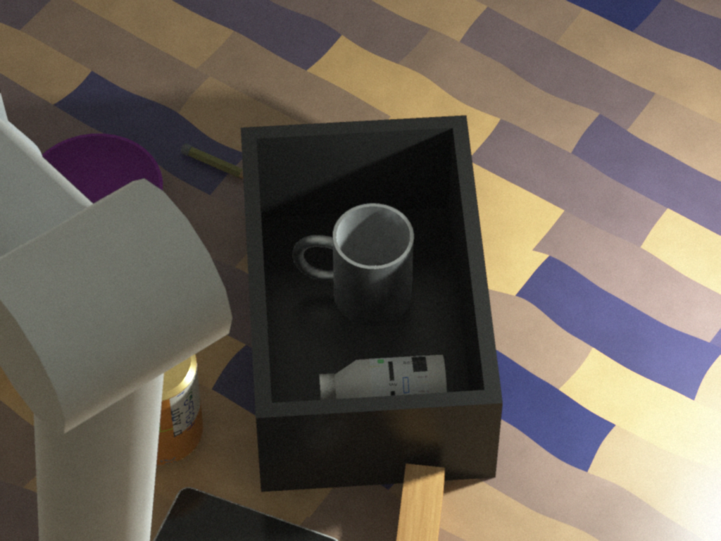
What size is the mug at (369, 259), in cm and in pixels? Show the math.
Actual span ≈ 9.7 cm
Opposite edges: (334, 294), (408, 221)
Span in the image = √((408 - 334)² + (294 - 221)²) = 104 px
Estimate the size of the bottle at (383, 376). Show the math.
Actual span ≈ 10.7 cm
Opposite edges: (319, 381), (445, 373)
Span in the image = √((445 - 319)² + (381 - 373)²) = 126 px
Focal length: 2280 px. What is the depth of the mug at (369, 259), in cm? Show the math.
Distance from the camera = focal length × actual span / span in the image = 2280 × 9.7 / 104 = 212.7 cm
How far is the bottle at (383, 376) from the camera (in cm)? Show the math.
Distance from the camera = focal length × actual span / span in the image = 2280 × 10.7 / 126 = 193.6 cm
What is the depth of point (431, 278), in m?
2.056
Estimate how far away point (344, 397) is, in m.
1.940
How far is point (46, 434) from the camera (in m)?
1.332
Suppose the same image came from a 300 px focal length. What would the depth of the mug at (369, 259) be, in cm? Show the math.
Distance from the camera = focal length × actual span / span in the image = 300 × 9.7 / 104 = 28.0 cm
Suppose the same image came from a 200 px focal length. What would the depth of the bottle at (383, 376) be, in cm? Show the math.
Distance from the camera = focal length × actual span / span in the image = 200 × 10.7 / 126 = 17.0 cm
